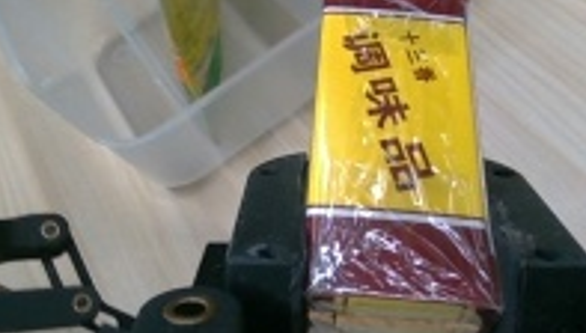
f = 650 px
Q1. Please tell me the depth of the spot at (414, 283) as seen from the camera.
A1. 7.4 cm

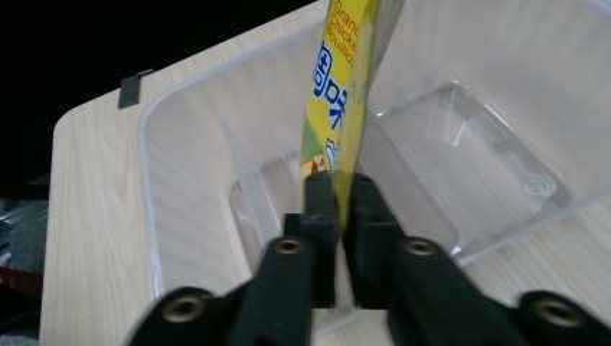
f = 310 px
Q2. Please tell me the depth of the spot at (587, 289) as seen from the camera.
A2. 16.9 cm

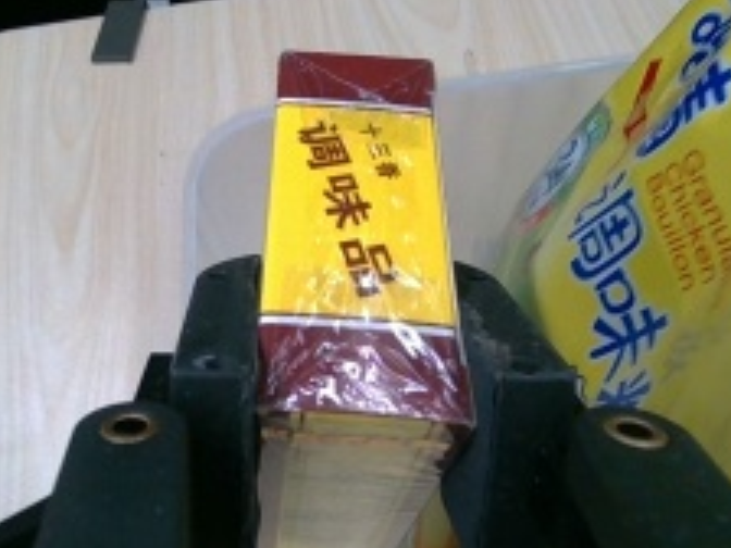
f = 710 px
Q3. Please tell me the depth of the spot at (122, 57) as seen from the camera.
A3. 33.9 cm

